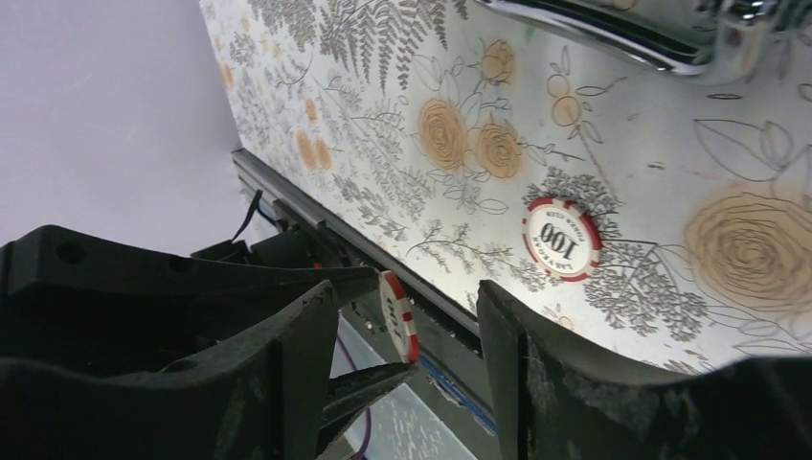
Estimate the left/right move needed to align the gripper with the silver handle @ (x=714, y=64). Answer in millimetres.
Right: 78 mm
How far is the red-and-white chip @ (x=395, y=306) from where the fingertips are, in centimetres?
1.9 cm
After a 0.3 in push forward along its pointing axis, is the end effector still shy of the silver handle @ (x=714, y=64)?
Yes
